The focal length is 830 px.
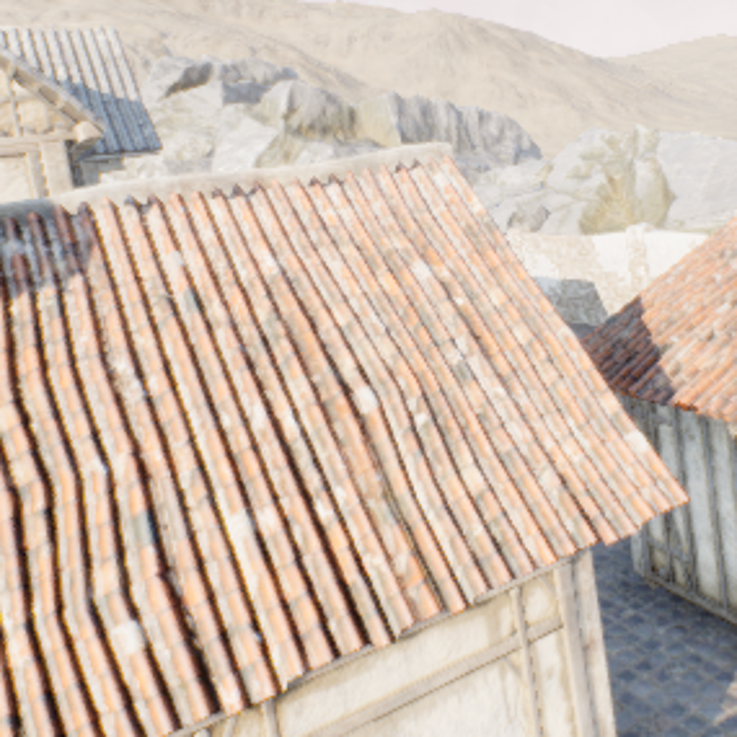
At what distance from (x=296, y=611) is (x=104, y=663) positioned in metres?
1.11

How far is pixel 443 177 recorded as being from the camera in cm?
820

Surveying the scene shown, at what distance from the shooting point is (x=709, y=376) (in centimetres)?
839

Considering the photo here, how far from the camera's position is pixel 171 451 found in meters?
6.07

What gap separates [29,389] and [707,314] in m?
7.32

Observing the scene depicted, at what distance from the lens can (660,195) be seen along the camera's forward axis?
29173 millimetres

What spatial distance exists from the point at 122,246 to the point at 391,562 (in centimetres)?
338

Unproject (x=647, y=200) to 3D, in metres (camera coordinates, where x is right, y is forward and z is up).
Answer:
(10.48, 29.44, 6.33)

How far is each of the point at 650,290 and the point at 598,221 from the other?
21.2 m

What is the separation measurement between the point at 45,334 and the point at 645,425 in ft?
23.5

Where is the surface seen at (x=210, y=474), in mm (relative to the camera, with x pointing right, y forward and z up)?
(-1052, 6001, -685)

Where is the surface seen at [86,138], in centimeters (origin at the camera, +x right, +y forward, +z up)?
(-384, 1159, 324)

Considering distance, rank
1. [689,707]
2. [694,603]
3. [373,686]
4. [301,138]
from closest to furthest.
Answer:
1. [373,686]
2. [689,707]
3. [694,603]
4. [301,138]

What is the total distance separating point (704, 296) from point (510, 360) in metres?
4.30

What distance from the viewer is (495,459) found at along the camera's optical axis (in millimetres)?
6335

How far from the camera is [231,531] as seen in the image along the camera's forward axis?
579 centimetres

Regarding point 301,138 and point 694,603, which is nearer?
point 694,603

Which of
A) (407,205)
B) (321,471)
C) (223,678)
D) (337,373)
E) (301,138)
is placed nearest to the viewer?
(223,678)

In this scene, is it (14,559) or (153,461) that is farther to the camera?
(153,461)

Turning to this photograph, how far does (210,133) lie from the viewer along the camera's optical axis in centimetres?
5507

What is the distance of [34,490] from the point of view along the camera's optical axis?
570 centimetres

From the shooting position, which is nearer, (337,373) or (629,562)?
(337,373)

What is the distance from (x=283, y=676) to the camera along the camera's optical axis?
5312 mm
